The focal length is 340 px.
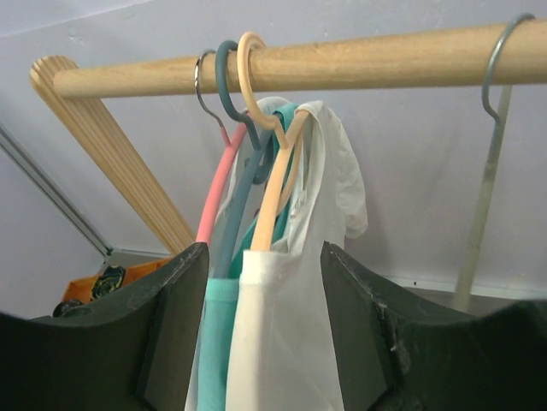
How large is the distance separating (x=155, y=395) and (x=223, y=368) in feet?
0.447

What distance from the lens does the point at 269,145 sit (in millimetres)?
291

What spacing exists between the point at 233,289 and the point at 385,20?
35.9 centimetres

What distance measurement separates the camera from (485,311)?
2.034 ft

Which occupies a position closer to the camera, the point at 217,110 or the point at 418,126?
the point at 418,126

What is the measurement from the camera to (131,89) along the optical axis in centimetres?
27.8

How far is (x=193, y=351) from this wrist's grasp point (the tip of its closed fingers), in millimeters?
51

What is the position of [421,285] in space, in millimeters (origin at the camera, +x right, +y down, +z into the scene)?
(317, 158, 693)

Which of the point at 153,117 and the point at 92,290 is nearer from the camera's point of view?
the point at 153,117

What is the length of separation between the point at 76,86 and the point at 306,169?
231mm

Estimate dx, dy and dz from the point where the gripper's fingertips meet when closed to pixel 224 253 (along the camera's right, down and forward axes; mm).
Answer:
(-28, 12, 76)

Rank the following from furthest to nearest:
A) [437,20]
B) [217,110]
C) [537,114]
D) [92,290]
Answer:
[92,290] > [217,110] > [537,114] > [437,20]

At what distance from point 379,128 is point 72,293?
2.804 ft

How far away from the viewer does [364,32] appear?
403 mm

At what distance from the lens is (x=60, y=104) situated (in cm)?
33.5

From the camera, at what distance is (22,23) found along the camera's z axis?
0.545m

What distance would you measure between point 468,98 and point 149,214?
0.440 metres

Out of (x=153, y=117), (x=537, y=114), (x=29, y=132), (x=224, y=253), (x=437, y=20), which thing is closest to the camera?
(x=224, y=253)

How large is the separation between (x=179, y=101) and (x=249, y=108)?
391 mm

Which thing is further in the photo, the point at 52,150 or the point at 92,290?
the point at 92,290

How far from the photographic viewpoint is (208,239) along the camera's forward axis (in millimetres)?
239

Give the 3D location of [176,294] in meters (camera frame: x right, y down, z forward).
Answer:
(-0.027, 0.025, 0.099)

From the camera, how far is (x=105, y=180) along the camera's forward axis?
793 millimetres

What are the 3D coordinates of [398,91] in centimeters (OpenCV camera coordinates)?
(17.1, -15.6, 44.0)

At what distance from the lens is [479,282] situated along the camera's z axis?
25.70 inches

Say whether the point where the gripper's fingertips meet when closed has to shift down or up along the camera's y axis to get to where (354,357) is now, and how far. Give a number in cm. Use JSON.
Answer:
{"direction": "down", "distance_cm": 2.3}

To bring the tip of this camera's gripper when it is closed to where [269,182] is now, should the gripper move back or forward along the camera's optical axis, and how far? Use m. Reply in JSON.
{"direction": "forward", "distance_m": 0.098}
